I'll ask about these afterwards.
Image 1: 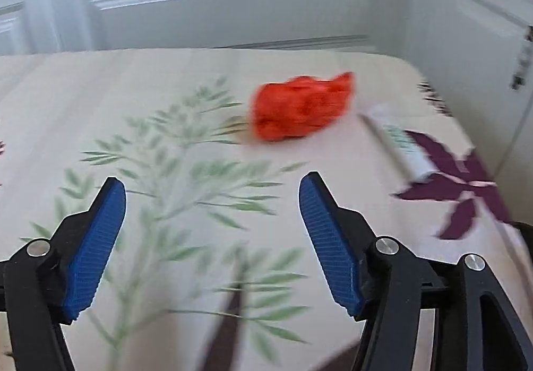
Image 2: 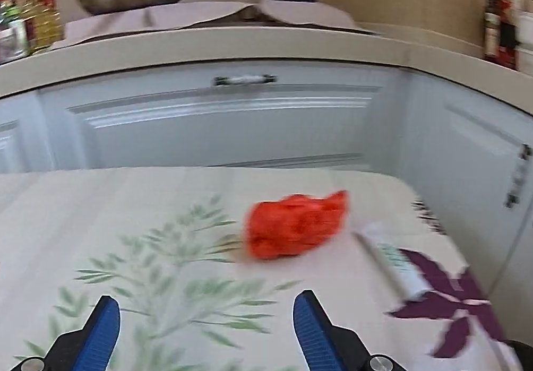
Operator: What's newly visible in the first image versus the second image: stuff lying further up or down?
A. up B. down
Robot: B
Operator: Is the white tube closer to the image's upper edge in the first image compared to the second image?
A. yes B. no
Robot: A
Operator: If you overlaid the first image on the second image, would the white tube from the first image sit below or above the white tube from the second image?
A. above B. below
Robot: A
